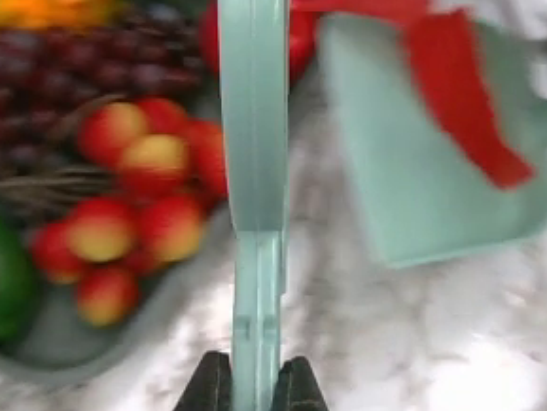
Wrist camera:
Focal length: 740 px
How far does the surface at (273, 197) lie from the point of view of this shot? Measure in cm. That's 12.5 cm.
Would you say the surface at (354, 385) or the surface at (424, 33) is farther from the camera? The surface at (354, 385) is further away.
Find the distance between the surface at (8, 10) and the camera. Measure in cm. Close to 46.4 cm.
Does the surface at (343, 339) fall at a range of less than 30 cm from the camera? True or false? False.
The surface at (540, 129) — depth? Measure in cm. Depth: 44.2 cm.
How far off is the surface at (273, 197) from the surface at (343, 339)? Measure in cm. roughly 39.0 cm
